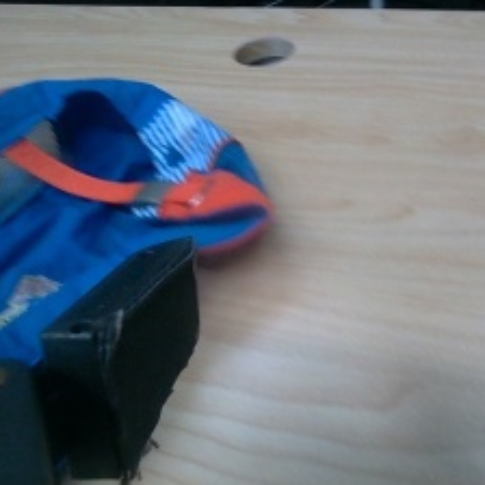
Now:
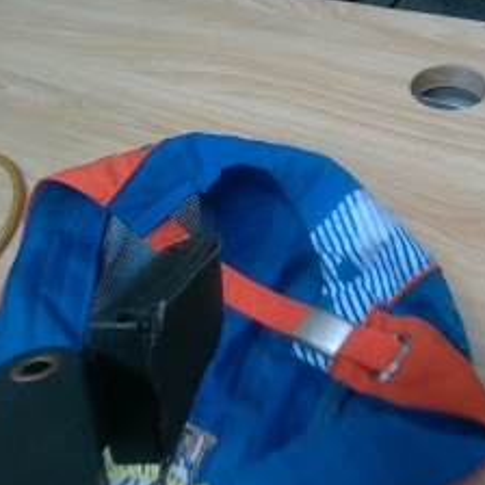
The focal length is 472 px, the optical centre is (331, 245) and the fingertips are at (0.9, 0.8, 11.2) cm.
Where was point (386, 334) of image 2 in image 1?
[199, 183]
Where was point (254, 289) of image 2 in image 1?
[102, 182]
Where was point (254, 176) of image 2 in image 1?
[94, 104]
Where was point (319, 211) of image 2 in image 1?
[145, 118]
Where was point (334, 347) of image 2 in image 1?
[161, 199]
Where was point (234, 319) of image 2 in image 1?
[85, 204]
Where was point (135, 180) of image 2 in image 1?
out of view
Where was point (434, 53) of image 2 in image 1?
[253, 32]
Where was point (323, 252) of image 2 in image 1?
[151, 145]
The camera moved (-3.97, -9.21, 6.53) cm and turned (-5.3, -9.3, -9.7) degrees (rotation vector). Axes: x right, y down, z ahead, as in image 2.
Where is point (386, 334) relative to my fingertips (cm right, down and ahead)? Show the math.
Same point in image 1: (199, 183)
Lens distortion: small
Without the rotation = (199, 183) rotated by (5.3, 9.3, 9.7) degrees = (292, 126)
Shift in y = 126 - 334 = -208 px
Pixels from centre = 126 - 245 = -119 px
Depth = (focal length * move down - pixels from centre * move ahead) / shift = (472 * (-9.21) - (-119) * 6.53) / (-208) = (-4347.12 - (-777.07)) / (-208) = -3570.05 / (-208) = 17.2 cm
Right of the camera = (x - centre x) * depth / focal length = (386 - 331) * 17.2 / 472 = 2.0 cm
Down from the camera = (y - centre y) * depth / focal length = (334 - 245) * 17.2 / 472 = 3.2 cm
Offset = (right, down, depth) - fingertips = (2.0, 3.2, 17.2) - (0.9, 0.8, 11.2) = (1.1, 2.4, 6.0) cm
Is that point where the fingertips would close? no
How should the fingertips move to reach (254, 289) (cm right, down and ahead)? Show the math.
Same point in image 1: (102, 182)
Lens distortion: small
Without the rotation = (102, 182) rotated by (5.3, 9.3, 9.7) degrees = (203, 112)
Shift in y = 112 - 289 = -177 px
Pixels from centre = 112 - 245 = -133 px
Depth = (focal length * move down - pixels from centre * move ahead) / shift = (472 * (-9.21) - (-133) * 6.53) / (-177) = (-4347.12 - (-868.49)) / (-177) = -3478.63 / (-177) = 19.7 cm
Right of the camera = (x - centre x) * depth / focal length = (254 - 331) * 19.7 / 472 = -3.2 cm
Down from the camera = (y - centre y) * depth / focal length = (289 - 245) * 19.7 / 472 = 1.8 cm
Offset = (right, down, depth) - fingertips = (-3.2, 1.8, 19.7) - (0.9, 0.8, 11.2) = (-4.1, 1.0, 8.5) cm
Is that point where the fingertips would close? no
